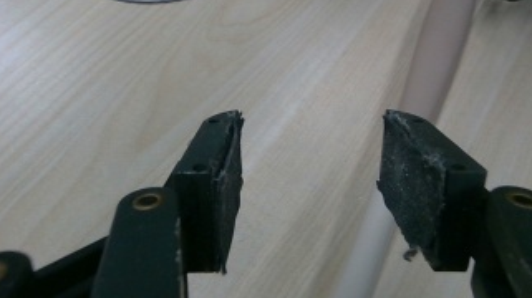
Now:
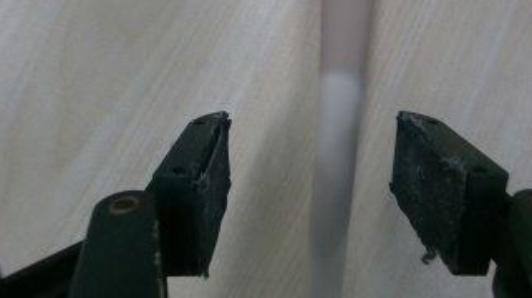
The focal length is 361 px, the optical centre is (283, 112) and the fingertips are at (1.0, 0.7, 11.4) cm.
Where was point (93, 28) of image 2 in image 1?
[187, 61]
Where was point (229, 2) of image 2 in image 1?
[288, 58]
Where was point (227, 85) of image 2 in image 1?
[277, 111]
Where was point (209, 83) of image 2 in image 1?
[264, 108]
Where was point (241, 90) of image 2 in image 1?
[286, 116]
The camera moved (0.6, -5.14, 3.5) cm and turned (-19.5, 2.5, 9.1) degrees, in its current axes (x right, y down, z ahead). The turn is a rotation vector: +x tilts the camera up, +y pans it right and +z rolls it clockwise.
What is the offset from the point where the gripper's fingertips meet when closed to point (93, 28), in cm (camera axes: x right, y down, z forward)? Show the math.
Same point in image 1: (187, 61)
Lens distortion: small
Without the rotation = (187, 61) rotated by (19.5, -2.5, -9.1) degrees = (140, -57)
Shift in y = -57 - 28 = -85 px
Pixels from centre = -57 - 112 = -169 px
Depth = (focal length * move down - pixels from centre * move ahead) / shift = (361 * (-5.14) - (-169) * 3.5) / (-85) = (-1855.54 - (-591.5)) / (-85) = -1264.04 / (-85) = 14.9 cm
Right of the camera = (x - centre x) * depth / focal length = (93 - 283) * 14.9 / 361 = -7.8 cm
Down from the camera = (y - centre y) * depth / focal length = (28 - 112) * 14.9 / 361 = -3.5 cm
Offset = (right, down, depth) - fingertips = (-7.8, -3.5, 14.9) - (1.0, 0.7, 11.4) = (-8.8, -4.2, 3.5) cm
Between the fingers? no
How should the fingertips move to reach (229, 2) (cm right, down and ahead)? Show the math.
Same point in image 1: (288, 58)
Lens distortion: small
Without the rotation = (288, 58) rotated by (19.5, -2.5, -9.1) degrees = (252, -78)
Shift in y = -78 - 2 = -80 px
Pixels from centre = -78 - 112 = -190 px
Depth = (focal length * move down - pixels from centre * move ahead) / shift = (361 * (-5.14) - (-190) * 3.5) / (-80) = (-1855.54 - (-665)) / (-80) = -1190.54 / (-80) = 14.9 cm
Right of the camera = (x - centre x) * depth / focal length = (229 - 283) * 14.9 / 361 = -2.2 cm
Down from the camera = (y - centre y) * depth / focal length = (2 - 112) * 14.9 / 361 = -4.5 cm
Offset = (right, down, depth) - fingertips = (-2.2, -4.5, 14.9) - (1.0, 0.7, 11.4) = (-3.2, -5.2, 3.5) cm
Between the fingers? no
